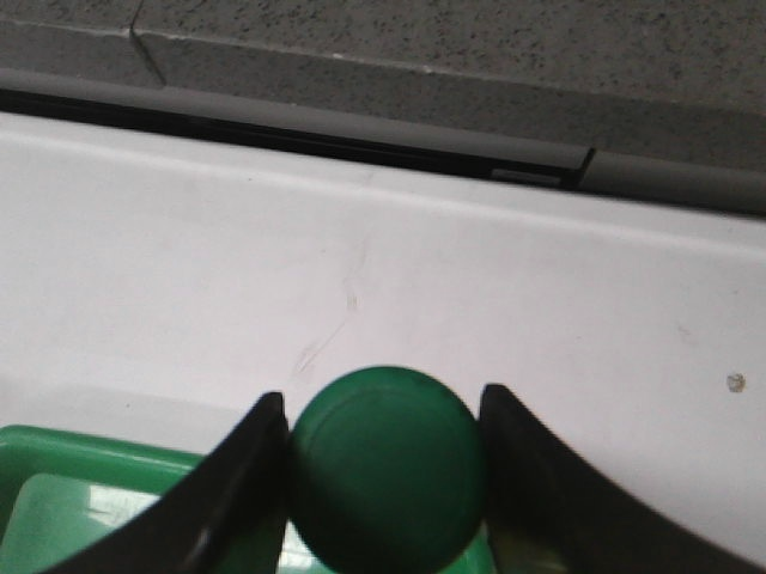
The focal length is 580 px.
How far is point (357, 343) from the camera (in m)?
0.311
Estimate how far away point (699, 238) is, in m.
0.324
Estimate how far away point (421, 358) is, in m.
0.307
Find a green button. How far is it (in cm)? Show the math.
Position in the image: (387, 489)
Endpoints: (291, 470), (485, 470)
Size in pixels = 485 − 291 = 194 px
Actual size ≈ 3.4 cm
Depth = focal length × actual size / size in pixels = 580 × 3.4 / 194 = 10.2 cm
